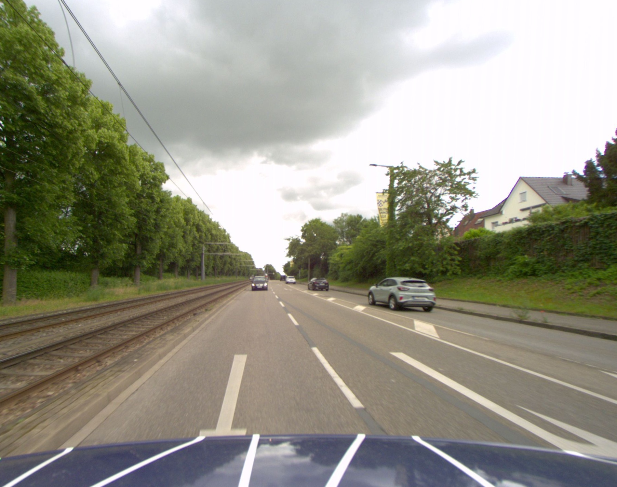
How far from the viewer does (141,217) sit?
90.3ft

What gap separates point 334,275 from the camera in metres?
54.7

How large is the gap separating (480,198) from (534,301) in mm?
10084

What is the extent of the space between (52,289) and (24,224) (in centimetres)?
485

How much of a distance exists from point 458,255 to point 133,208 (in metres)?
26.9

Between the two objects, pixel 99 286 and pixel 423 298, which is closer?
pixel 423 298

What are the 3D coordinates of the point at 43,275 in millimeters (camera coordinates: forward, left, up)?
(16291, 15975, -1837)

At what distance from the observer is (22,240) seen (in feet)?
44.6

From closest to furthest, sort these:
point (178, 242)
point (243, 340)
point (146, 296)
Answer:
point (243, 340)
point (146, 296)
point (178, 242)

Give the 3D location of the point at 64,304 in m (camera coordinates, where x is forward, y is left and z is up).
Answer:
(14.51, 13.09, -3.21)

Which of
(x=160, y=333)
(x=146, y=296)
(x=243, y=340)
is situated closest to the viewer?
(x=243, y=340)

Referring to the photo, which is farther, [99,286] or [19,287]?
[99,286]

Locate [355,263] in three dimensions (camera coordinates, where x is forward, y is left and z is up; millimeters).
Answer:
(39181, -5258, -2574)

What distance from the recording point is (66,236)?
16467 mm

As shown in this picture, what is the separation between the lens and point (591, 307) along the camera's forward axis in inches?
536

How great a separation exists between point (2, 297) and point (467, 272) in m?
28.9

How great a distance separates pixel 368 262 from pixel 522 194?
74.2 feet

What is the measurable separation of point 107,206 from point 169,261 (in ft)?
60.7

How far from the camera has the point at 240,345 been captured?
7.23 metres

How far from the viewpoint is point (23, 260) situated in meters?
13.3

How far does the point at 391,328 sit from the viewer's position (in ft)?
32.9

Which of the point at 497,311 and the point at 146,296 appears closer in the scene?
the point at 497,311

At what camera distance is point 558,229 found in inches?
728
